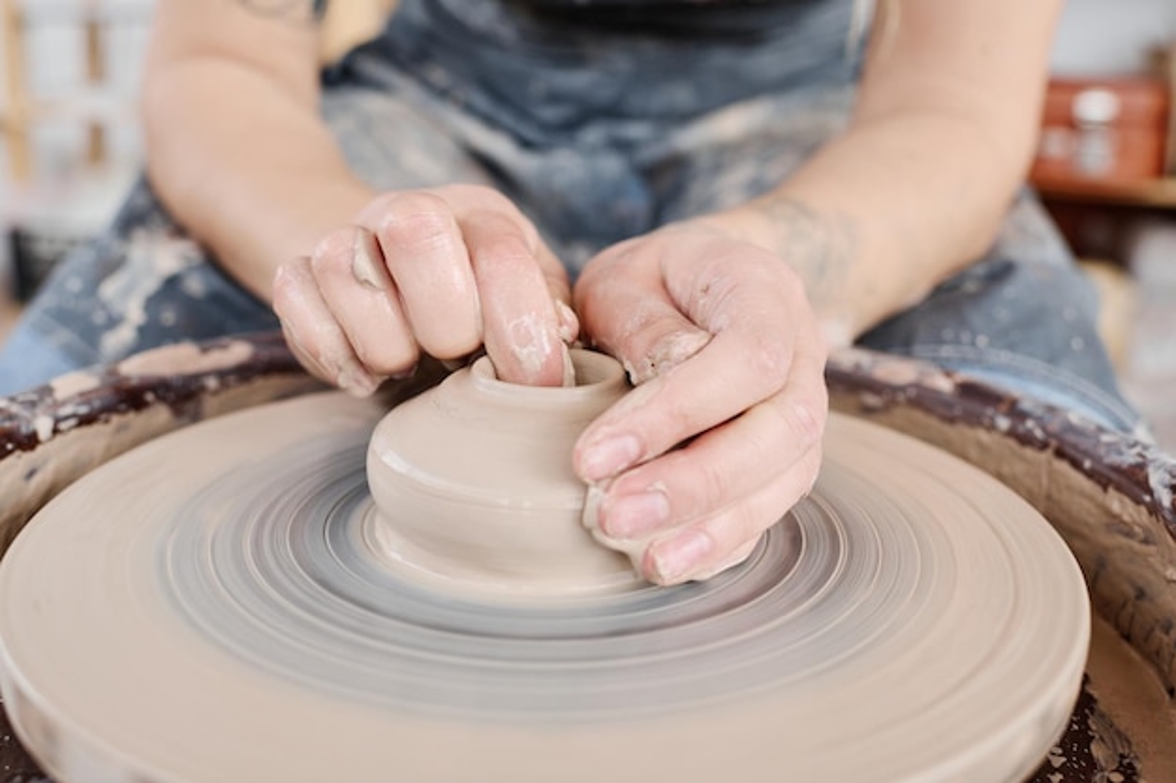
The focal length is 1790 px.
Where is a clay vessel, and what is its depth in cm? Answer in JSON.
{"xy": [495, 483], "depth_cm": 58.7}
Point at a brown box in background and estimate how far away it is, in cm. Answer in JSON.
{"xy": [1103, 132], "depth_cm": 195.2}
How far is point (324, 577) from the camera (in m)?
0.606
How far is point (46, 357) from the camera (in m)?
0.842
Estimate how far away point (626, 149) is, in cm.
100.0
